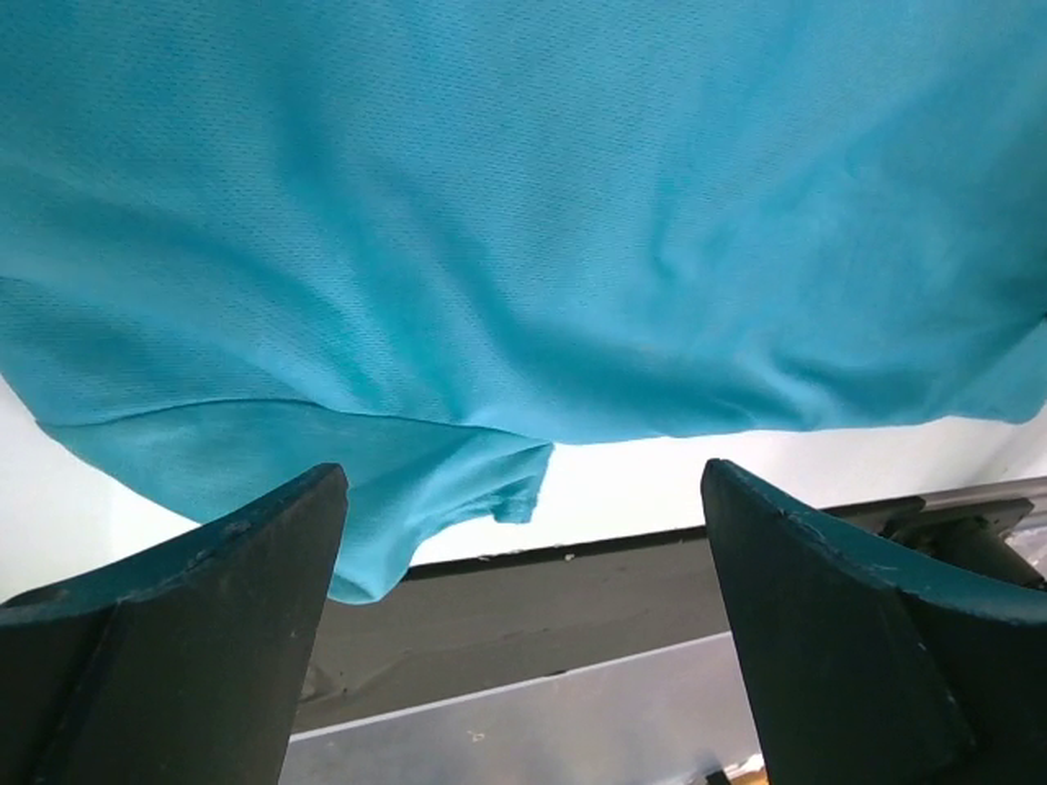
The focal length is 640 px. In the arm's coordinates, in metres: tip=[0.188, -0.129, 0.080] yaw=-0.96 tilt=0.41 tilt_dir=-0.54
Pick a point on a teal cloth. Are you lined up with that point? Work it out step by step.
Teal cloth: at (416, 244)
Spot straight below the gripper: (440, 317)
Gap right in the image ≈ -0.005 m
Gap up in the image ≈ 0.026 m
Image right, in the arm's axes = (cos(yaw), sin(yaw)) = (cos(-0.96), sin(-0.96)) = (0.574, -0.819)
Image up, in the arm's axes = (-sin(yaw), cos(yaw)) = (0.819, 0.574)
Move = gap right × image right + gap up × image up = -0.005 × (0.574, -0.819) + 0.026 × (0.819, 0.574) = (0.018, 0.019) m
Target = tip + move = (0.188, -0.129) + (0.018, 0.019) = (0.206, -0.110) m
Length of the move = √(0.018² + 0.019²) = 0.026 m
Lined up (within 0.02 m)? 0.026 ≥ 0.02, so no
